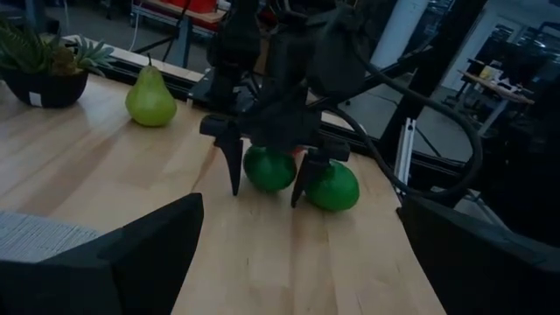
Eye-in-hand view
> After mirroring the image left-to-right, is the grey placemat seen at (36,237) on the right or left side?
right
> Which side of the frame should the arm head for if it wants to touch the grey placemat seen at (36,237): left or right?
left
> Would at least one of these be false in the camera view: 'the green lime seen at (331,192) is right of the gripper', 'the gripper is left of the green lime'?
no
